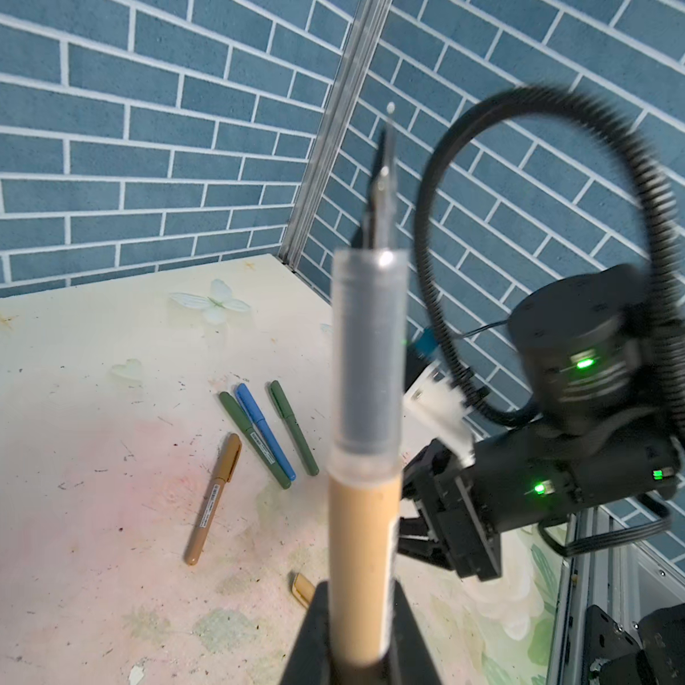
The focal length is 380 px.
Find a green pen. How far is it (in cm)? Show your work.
Position in the image: (230, 405)
Endpoints: (221, 392), (289, 487)
Size in pixels = sqrt((289 - 221)^2 + (487 - 392)^2) = 117 px
Physical size ≈ 13.8 cm
Depth = focal length * physical size / size in pixels = 380 * 13.8 / 117 = 44.8 cm
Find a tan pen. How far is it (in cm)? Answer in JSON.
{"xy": [227, 462], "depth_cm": 41.1}
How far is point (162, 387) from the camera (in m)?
0.450
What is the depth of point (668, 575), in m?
0.632
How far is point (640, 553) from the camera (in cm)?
63.8
